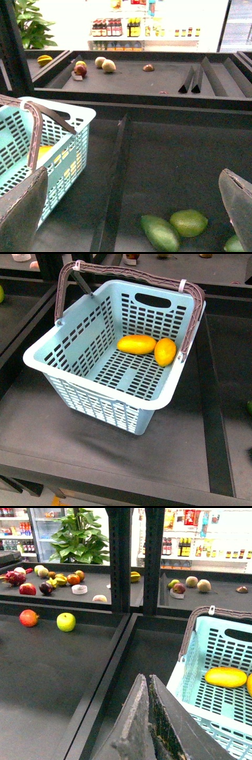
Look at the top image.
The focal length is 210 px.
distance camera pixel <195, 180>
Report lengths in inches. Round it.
24in
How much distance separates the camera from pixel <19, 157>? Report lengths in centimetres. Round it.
64cm
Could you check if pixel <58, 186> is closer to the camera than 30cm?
No
